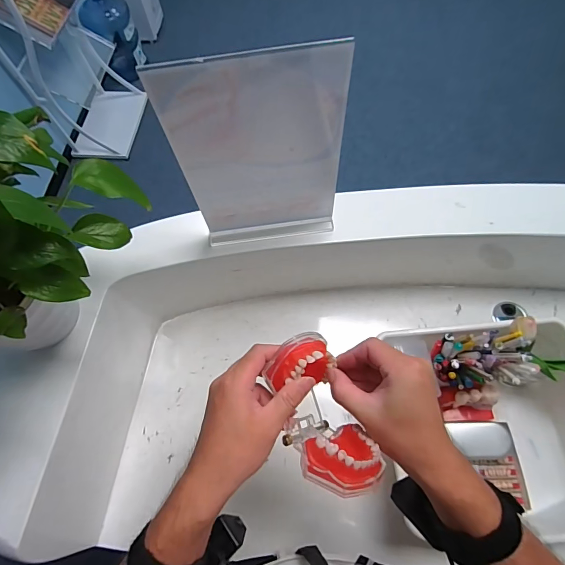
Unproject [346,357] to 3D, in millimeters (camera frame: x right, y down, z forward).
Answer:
(62, 73, 353)

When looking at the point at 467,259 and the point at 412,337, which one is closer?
the point at 412,337

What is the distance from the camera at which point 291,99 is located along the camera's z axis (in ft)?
1.267

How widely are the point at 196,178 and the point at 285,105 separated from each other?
16.0 cm

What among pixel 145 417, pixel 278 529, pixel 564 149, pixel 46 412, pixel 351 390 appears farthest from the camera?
pixel 564 149

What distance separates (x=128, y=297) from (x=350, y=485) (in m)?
0.501

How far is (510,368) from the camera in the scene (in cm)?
58.0

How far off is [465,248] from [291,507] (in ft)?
2.044

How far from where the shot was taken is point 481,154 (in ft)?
6.137

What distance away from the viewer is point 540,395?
656 millimetres

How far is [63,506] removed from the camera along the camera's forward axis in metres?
0.525

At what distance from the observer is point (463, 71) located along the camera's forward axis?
1962 millimetres

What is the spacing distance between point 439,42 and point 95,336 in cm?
240.2

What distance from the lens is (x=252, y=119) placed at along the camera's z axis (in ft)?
1.342

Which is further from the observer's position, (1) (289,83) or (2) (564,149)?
(2) (564,149)

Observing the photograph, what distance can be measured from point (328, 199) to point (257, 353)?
12.35 inches

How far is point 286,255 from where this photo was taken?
0.761m

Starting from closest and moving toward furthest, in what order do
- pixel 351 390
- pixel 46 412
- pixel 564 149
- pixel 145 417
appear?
pixel 351 390 → pixel 46 412 → pixel 145 417 → pixel 564 149

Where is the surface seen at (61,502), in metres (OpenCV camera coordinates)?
(-0.317, 0.315, 0.519)

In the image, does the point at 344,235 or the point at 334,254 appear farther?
the point at 334,254

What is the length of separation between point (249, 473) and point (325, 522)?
1.319 feet

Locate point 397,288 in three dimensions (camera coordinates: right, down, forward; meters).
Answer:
(0.247, 0.014, 0.780)

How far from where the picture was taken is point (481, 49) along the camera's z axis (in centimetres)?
204.7
